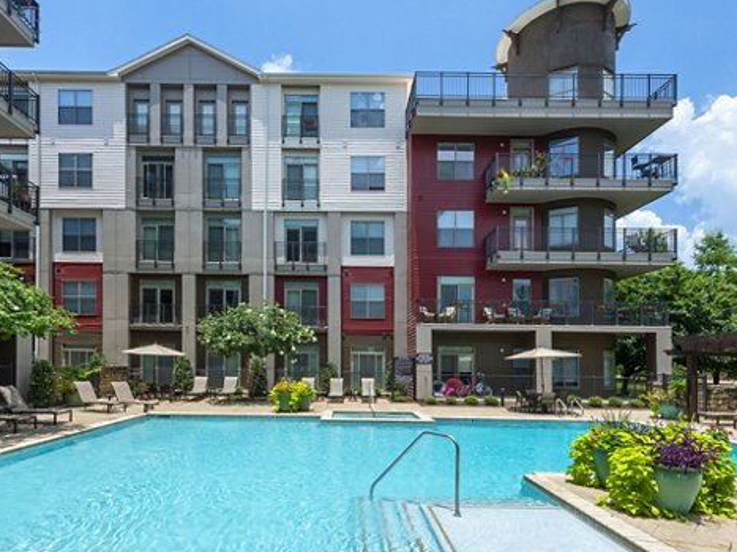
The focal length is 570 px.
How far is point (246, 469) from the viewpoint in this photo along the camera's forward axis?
11402mm

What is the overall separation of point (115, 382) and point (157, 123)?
487 inches

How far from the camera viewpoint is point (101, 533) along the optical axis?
7.42 m

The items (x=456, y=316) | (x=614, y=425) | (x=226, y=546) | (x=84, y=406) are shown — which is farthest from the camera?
(x=456, y=316)

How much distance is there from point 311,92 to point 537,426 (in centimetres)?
1861

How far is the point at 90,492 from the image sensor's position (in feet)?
31.1

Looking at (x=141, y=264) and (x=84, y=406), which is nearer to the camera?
(x=84, y=406)

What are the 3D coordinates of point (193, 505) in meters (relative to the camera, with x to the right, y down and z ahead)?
(-2.75, 3.60, 8.81)

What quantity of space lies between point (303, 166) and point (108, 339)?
1225 cm

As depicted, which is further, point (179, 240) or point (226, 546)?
point (179, 240)

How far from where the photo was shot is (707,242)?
36.5 meters

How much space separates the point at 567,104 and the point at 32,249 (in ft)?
82.5

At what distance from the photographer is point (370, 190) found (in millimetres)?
27380

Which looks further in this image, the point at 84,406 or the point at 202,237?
the point at 202,237

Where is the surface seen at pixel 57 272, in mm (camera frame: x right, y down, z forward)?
(-14736, -188, 26476)

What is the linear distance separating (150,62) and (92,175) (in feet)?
20.0

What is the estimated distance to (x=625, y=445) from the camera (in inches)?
304

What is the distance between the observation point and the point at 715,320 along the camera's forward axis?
3019cm

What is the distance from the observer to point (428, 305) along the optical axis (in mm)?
25794

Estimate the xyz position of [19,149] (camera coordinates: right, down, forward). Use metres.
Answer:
(-16.71, -6.09, 26.76)

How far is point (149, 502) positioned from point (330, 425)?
8636 millimetres

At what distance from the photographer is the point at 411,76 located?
90.0 ft

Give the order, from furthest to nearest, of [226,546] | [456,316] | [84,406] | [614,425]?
[456,316] → [84,406] → [614,425] → [226,546]
